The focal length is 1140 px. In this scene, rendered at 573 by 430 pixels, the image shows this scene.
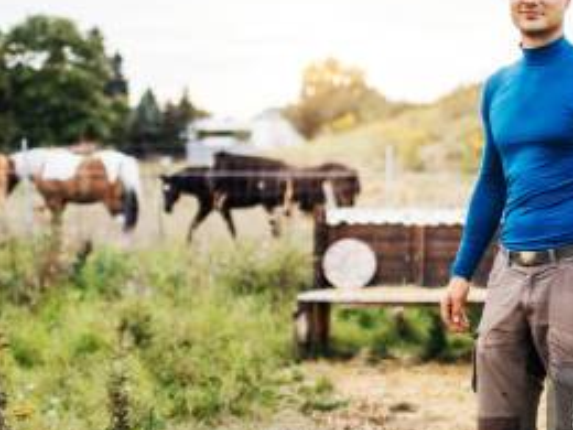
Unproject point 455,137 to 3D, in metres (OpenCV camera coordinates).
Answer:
(4.87, -2.24, 32.82)

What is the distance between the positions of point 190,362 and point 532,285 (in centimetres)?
426

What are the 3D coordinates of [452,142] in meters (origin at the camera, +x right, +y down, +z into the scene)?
(4.74, -2.08, 32.33)

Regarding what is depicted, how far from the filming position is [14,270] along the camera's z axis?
9940 millimetres

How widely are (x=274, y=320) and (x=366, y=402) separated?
227cm

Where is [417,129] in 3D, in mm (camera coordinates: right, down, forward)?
(4116, -2704, 35749)

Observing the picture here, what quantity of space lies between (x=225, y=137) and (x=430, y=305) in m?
59.4

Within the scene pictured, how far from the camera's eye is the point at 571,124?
3363mm

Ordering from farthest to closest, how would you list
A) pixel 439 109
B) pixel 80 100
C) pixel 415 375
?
pixel 80 100
pixel 439 109
pixel 415 375

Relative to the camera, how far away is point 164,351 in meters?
7.69

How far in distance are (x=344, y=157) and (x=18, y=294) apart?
26.2 m

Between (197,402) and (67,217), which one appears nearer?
(197,402)

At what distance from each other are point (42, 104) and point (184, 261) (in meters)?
35.5

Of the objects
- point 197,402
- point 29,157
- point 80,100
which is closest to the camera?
point 197,402

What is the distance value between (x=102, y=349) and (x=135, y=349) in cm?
33

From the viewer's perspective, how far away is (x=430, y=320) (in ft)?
30.9

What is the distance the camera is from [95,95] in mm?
47543

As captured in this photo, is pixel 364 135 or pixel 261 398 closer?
pixel 261 398

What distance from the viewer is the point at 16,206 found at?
17.1 m

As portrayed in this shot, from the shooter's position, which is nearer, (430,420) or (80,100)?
(430,420)

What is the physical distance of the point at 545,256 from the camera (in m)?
3.42

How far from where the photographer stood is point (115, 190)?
53.6 feet

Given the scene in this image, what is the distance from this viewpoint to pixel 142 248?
1399 cm
